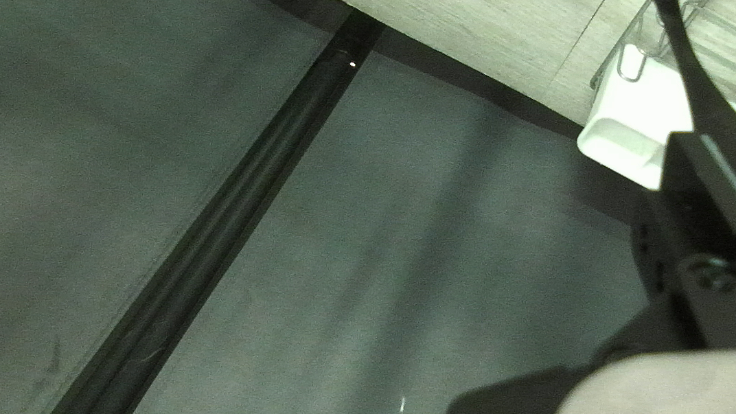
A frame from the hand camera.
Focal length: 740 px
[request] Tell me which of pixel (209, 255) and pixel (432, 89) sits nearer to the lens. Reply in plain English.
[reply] Pixel (209, 255) is the nearer one.
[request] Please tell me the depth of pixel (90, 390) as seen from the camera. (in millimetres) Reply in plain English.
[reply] It's 502 millimeters away.
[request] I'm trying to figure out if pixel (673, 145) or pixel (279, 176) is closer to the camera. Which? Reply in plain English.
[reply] pixel (673, 145)
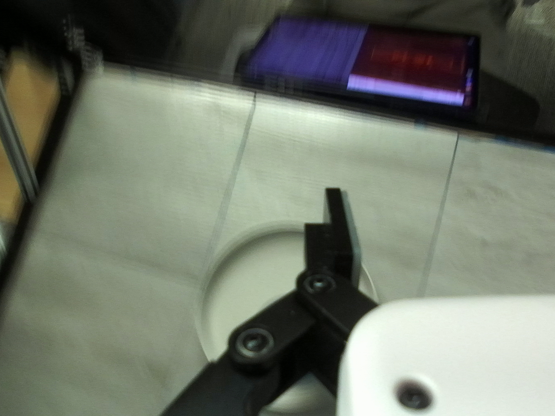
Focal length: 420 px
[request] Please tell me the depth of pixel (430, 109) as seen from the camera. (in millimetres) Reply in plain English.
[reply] It's 590 millimeters away.
